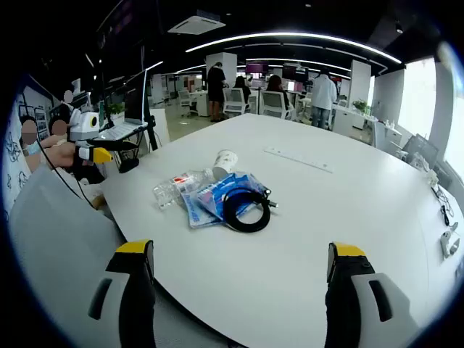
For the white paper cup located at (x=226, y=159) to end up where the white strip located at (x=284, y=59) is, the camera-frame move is 176.8 centimetres right, 434.9 centimetres up and 389.6 centimetres forward.
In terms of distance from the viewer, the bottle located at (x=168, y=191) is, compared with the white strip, closer.
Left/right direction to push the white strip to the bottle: left.
